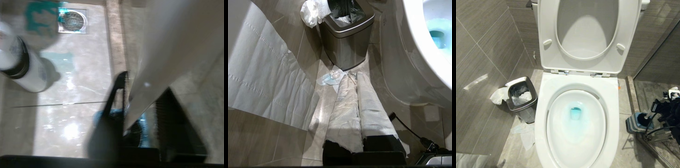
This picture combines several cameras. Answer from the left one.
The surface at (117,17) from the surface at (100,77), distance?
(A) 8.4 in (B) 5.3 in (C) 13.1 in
(A) 8.4 in

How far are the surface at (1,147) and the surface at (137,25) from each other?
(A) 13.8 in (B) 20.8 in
(B) 20.8 in

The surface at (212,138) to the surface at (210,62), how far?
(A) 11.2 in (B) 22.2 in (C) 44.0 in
(A) 11.2 in

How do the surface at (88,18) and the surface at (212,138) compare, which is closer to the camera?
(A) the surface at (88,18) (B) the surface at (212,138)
(B) the surface at (212,138)

